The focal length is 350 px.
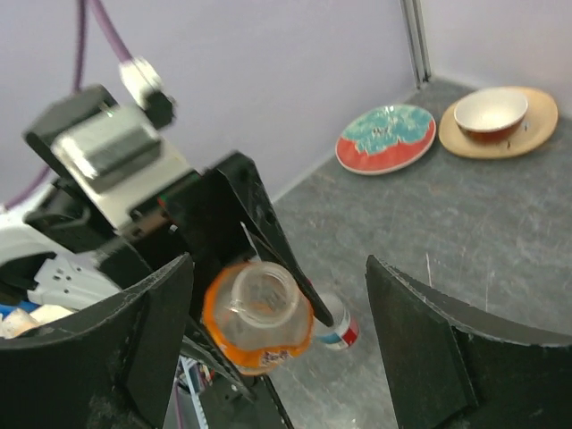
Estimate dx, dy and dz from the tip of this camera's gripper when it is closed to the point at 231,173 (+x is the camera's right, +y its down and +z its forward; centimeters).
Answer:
(-3.1, -4.6, 6.5)

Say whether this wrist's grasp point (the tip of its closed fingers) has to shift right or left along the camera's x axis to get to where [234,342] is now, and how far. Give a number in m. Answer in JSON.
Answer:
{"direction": "left", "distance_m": 0.025}

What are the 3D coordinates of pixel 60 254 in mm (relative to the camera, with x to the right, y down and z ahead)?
(-316, 55, 489)

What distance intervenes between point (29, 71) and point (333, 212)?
0.584 meters

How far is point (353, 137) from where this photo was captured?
825mm

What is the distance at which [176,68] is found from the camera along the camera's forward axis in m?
0.650

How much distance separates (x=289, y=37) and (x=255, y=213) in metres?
0.612

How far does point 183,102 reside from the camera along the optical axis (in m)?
0.687

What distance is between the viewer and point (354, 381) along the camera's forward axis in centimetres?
50.8

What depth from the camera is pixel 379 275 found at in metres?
0.129

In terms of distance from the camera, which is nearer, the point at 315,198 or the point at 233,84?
the point at 233,84

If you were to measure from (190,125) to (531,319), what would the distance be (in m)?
0.666

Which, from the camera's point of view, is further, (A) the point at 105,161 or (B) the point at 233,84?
(B) the point at 233,84

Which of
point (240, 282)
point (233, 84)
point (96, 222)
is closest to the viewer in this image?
point (240, 282)

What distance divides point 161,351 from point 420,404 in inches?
3.03

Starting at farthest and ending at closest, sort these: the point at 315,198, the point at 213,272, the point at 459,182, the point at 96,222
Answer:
the point at 315,198
the point at 459,182
the point at 96,222
the point at 213,272

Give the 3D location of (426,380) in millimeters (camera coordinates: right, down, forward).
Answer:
(36, 42, 88)

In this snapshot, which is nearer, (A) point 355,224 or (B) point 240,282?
(B) point 240,282

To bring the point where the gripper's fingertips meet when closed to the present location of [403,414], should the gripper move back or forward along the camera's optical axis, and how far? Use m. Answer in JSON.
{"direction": "back", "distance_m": 0.045}

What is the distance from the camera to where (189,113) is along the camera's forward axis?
705 mm

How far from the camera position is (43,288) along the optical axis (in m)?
0.464

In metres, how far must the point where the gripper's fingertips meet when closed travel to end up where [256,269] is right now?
0.019

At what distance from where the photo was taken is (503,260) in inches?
20.54

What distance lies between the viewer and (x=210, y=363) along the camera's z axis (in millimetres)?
219

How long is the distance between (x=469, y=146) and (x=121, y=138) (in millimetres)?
661

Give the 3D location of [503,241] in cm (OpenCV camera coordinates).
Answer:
(34.2, 4.2, 54.0)

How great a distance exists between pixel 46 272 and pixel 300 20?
640 millimetres
